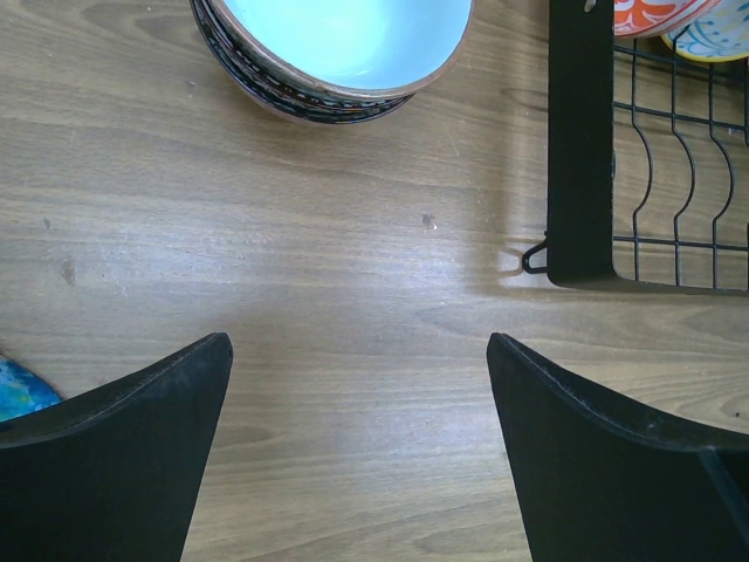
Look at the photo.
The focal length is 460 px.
What's the straight-line gap from fingertip to the dish rack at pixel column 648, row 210? Roughly is fine.
Answer: approx. 28 cm
What's the straight-line gap from fingertip to the orange-patterned bowl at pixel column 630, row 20? Roughly is fine.
Answer: approx. 30 cm
